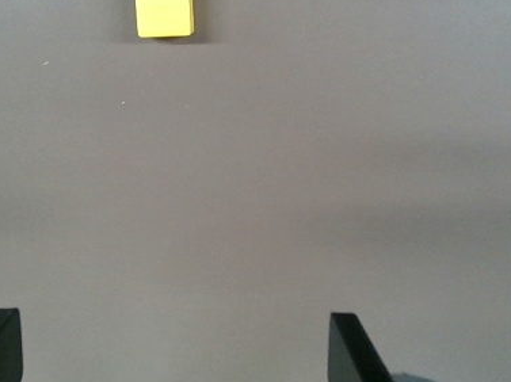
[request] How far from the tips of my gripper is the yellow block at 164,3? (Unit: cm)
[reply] That's about 36.5 centimeters.
